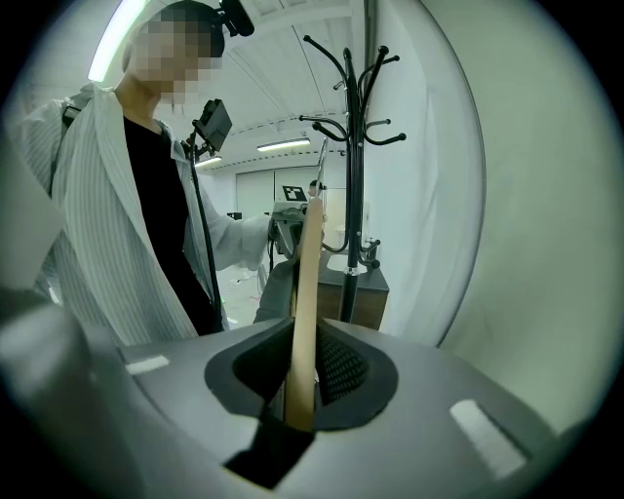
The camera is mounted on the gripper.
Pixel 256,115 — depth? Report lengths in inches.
Its depth is about 82.2 inches.
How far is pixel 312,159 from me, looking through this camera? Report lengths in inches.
The camera is 165.3 inches from pixel 312,159.
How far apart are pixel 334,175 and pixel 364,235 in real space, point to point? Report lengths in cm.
About 281.5 centimeters, straight-line.
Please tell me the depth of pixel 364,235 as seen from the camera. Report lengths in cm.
Somewhere near 201.3 centimeters.
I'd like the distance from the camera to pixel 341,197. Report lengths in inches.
Approximately 154.0 inches.
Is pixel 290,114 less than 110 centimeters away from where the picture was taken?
No
